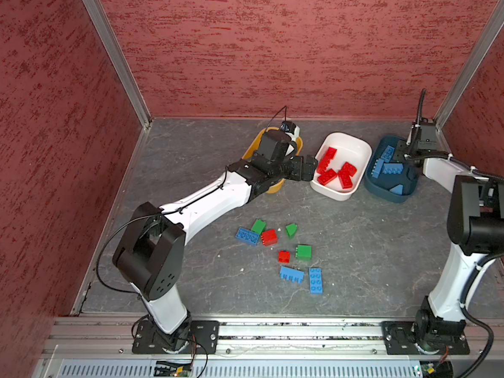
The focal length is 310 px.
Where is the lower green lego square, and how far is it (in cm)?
(303, 252), 87.7 cm
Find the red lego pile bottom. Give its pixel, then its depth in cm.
(269, 238), 91.8 cm
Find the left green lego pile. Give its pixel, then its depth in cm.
(258, 225), 92.2 cm
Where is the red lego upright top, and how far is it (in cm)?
(348, 170), 106.0 cm
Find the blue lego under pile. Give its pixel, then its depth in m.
(250, 238), 0.910 m
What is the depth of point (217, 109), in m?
1.245
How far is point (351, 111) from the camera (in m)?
1.247
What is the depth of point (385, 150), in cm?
110.6
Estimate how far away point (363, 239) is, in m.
0.926
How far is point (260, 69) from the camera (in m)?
1.082
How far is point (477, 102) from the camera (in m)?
1.046
